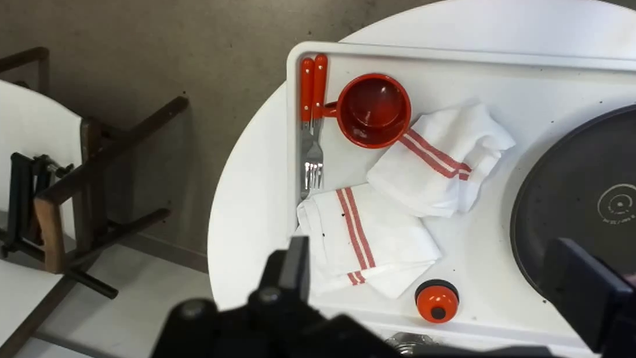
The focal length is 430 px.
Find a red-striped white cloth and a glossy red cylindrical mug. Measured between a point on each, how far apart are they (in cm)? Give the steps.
Red-striped white cloth: at (429, 173), depth ≈ 55.1 cm
Glossy red cylindrical mug: at (370, 110), depth ≈ 58.1 cm
Offset across the image ≈ 11.5 cm
Depth offset = 58.1 - 55.1 = 3.0 cm
Total distance = √(offset across the image² + depth offset²) = √(11.5² + 3.0²) = 11.9 cm
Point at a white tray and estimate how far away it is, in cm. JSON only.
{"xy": [543, 93], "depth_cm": 55.0}
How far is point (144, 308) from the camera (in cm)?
140.9
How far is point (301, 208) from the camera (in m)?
0.67
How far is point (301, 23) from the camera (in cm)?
130.4
